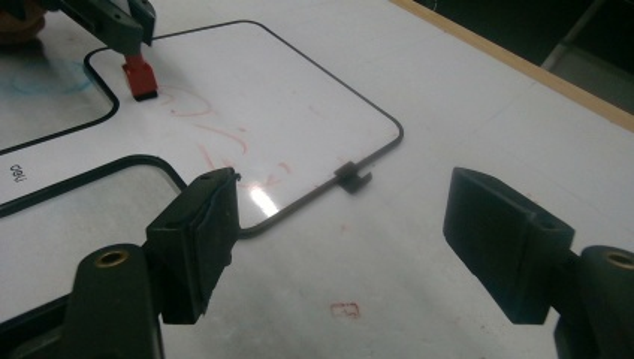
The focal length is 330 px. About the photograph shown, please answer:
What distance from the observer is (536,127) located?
0.292m

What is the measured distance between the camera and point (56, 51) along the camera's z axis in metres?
0.242

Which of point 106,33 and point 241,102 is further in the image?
point 241,102

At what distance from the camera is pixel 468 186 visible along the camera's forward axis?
3.53 inches

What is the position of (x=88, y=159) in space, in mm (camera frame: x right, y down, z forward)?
(-128, -11, 181)

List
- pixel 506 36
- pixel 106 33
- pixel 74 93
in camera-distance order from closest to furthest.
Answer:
pixel 106 33
pixel 74 93
pixel 506 36

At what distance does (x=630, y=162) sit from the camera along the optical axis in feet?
0.924

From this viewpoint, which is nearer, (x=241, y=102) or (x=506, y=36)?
(x=241, y=102)

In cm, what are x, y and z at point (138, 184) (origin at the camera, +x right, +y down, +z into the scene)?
(-9.8, 0.3, 17.9)

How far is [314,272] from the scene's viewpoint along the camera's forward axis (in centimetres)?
16.4

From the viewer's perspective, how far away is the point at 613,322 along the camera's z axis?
0.163 feet

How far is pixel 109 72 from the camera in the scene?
233mm

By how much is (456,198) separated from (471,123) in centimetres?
21.2

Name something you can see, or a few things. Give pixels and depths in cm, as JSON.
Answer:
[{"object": "small clip", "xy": [352, 178], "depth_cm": 20.7}, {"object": "small black logo", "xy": [15, 172], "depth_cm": 16.8}]

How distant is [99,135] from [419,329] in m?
0.208

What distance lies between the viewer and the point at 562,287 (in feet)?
0.215

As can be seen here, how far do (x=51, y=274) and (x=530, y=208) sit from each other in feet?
0.595

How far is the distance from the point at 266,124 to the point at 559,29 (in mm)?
1594
